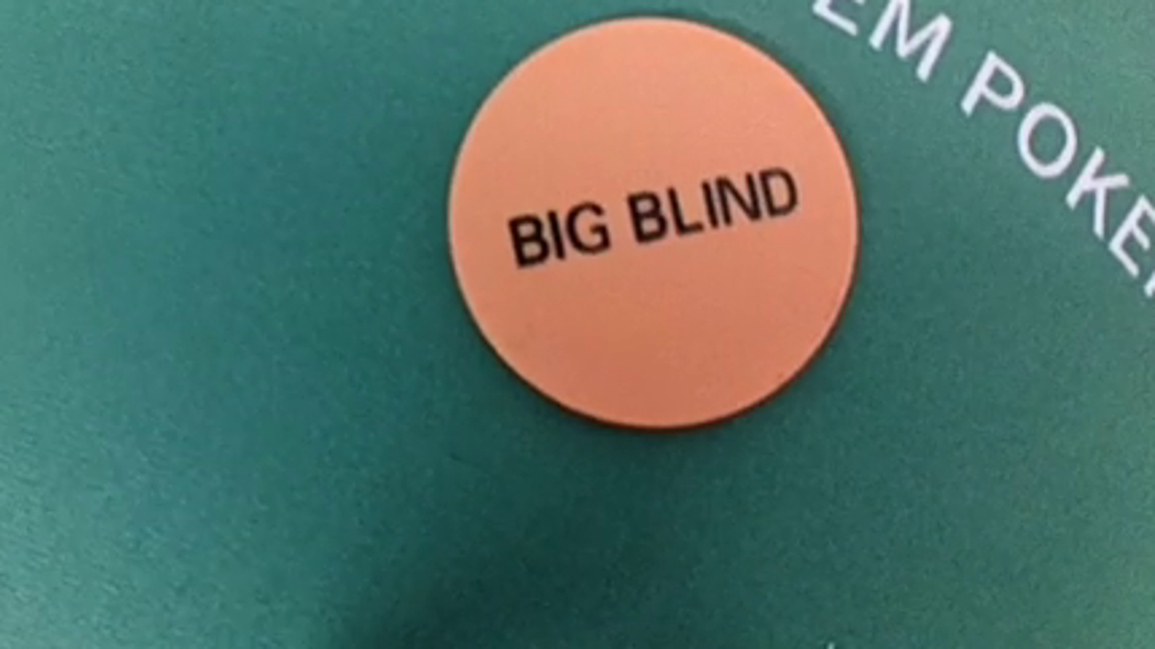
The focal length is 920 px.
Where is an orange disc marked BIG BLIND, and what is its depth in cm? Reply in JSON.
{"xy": [652, 187], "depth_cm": 10.6}
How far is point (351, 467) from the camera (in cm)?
10.8
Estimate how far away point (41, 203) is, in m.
0.107
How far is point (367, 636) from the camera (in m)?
0.108
